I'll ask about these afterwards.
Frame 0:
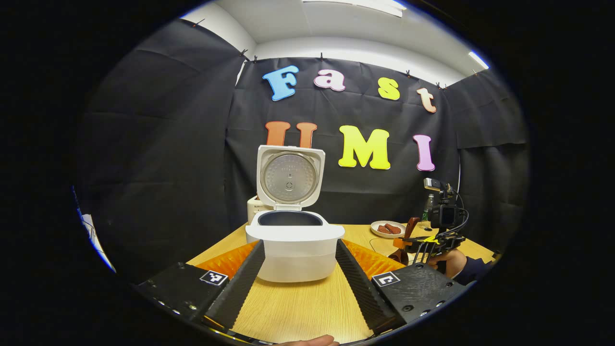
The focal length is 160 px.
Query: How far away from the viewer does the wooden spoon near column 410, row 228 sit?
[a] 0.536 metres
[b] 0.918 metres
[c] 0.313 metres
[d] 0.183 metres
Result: c
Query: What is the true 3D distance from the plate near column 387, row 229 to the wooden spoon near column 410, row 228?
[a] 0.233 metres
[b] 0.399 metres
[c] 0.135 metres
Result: b
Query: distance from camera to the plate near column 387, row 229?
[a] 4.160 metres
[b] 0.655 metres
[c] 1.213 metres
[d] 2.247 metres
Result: b
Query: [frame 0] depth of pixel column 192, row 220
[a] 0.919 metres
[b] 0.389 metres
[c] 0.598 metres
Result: c
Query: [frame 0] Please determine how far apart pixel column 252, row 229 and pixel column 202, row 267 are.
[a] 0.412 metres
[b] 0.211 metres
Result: b
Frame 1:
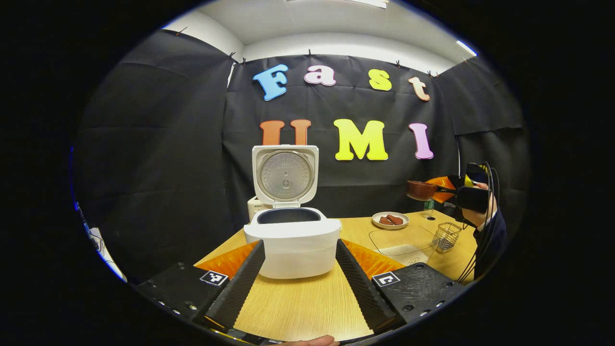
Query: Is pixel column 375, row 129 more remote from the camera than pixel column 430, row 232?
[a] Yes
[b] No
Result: a
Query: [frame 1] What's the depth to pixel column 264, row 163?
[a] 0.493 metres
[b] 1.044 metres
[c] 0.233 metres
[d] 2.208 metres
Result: a
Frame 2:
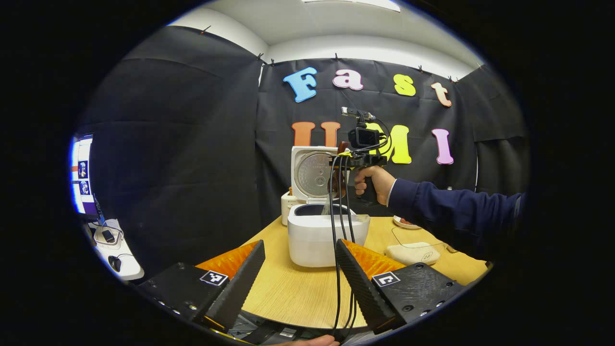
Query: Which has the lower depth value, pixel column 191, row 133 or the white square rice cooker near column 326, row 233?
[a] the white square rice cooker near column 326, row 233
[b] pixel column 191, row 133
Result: a
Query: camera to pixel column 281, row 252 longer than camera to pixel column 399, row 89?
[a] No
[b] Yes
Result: a
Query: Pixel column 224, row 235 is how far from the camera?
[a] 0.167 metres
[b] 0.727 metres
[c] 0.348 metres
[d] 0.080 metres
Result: b
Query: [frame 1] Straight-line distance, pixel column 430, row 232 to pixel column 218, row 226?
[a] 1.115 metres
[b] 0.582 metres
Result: a
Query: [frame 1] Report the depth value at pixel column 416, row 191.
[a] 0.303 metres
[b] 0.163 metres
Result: a
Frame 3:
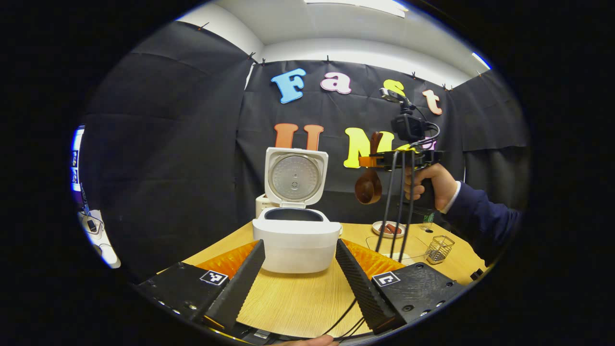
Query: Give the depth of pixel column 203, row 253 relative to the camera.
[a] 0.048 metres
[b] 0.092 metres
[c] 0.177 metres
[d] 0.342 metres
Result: d
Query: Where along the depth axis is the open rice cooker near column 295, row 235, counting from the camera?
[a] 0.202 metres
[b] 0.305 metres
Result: b
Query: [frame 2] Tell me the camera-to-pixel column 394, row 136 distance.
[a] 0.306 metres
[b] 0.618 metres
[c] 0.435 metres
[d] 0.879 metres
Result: d
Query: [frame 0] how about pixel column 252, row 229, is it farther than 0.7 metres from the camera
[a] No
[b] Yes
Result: a
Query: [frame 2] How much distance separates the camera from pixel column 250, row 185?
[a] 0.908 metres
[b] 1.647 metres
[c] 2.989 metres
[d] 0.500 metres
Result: a
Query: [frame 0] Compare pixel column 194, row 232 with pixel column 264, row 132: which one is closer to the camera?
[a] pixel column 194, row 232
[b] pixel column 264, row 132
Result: a
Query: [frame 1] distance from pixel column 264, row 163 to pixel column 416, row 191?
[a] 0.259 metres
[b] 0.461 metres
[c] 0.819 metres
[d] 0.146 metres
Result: b
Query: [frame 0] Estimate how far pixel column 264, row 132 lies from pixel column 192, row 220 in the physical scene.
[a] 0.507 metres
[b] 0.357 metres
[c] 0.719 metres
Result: c
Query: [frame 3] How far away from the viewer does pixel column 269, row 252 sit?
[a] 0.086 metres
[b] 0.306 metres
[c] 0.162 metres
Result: b
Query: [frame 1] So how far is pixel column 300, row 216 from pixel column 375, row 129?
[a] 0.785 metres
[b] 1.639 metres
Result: a
